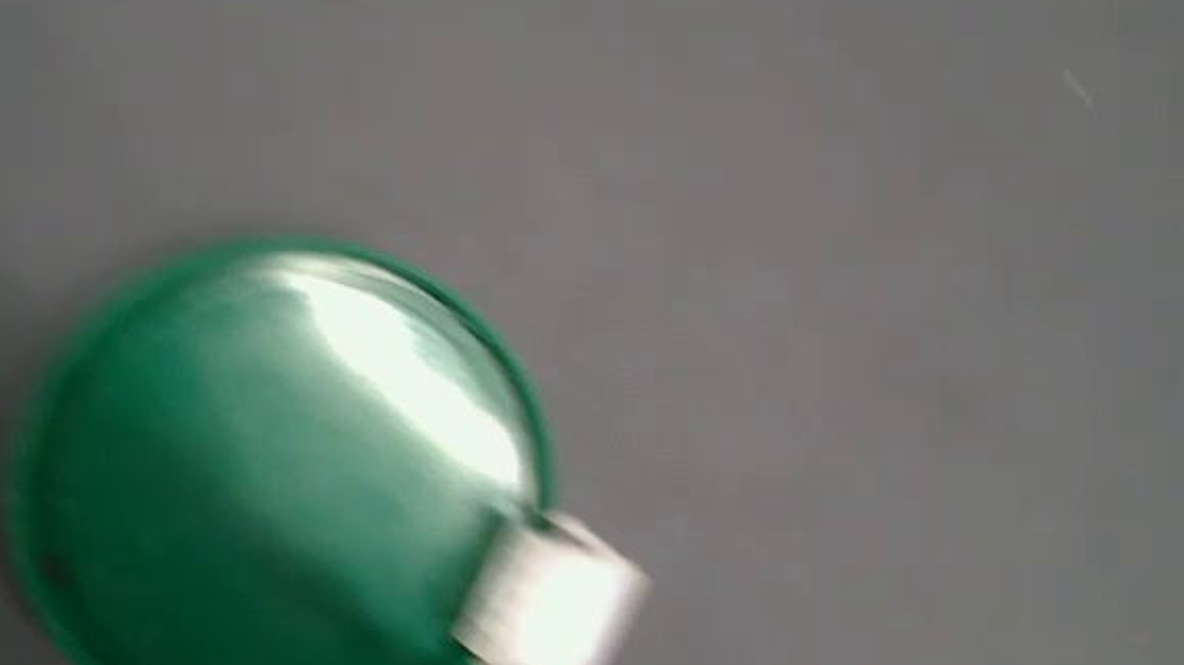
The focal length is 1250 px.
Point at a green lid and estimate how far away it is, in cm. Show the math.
Location: (270, 488)
Edges: (46, 374), (468, 588)
Size in pixels = sqrt((468 - 46)**2 + (588 - 374)**2) = 473 px
Real size ~ 7.8 cm
Distance from the camera = focal length * real size / size in pixels = 1250 * 7.8 / 473 = 20.6 cm
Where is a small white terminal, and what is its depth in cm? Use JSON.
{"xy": [552, 606], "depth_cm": 21.5}
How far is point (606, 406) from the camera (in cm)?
22.4
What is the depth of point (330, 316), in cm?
20.9
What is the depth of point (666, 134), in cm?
21.9
